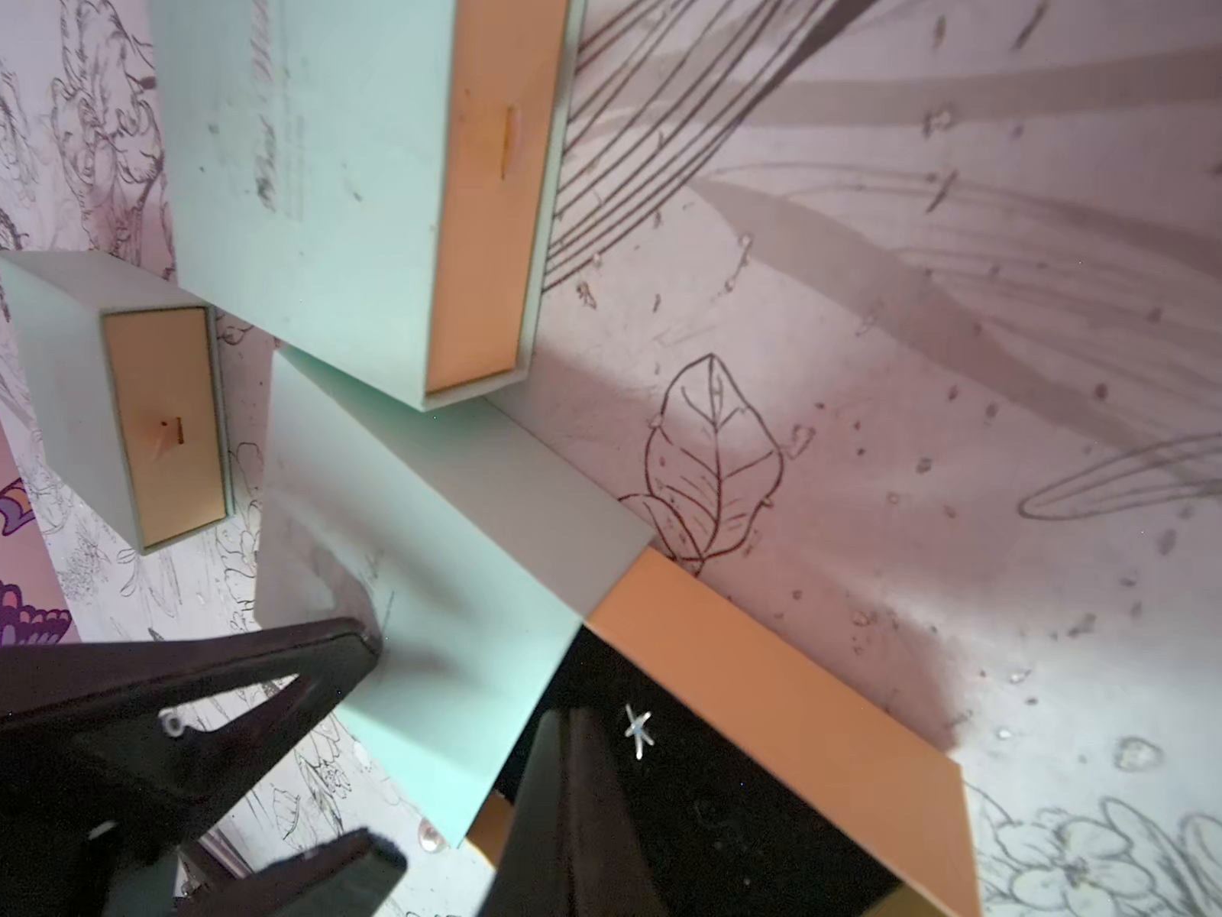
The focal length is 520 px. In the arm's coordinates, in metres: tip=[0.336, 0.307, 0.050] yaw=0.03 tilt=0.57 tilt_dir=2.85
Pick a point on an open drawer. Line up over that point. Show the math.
Open drawer: at (761, 650)
Going straight down, the gripper lands at: (616, 680)
Error right in the picture: about 0.026 m
Error up in the picture: about 0.010 m
Picture right, in the arm's axes = (cos(yaw), sin(yaw)) = (cos(0.03), sin(0.03)) = (1.000, 0.030)
Picture up, in the arm's axes = (-sin(yaw), cos(yaw)) = (-0.030, 1.000)
Move = error right * picture right + error up * picture up = 0.026 * (1.000, 0.030) + 0.010 * (-0.030, 1.000) = (0.026, 0.011) m
Target = tip + move = (0.336, 0.307) + (0.026, 0.011) = (0.362, 0.318) m
Distance to move = sqrt(0.026^2 + 0.011^2) = 0.028 m
Lined up before the move (within 0.02 m)? 0.028 >= 0.02, so no
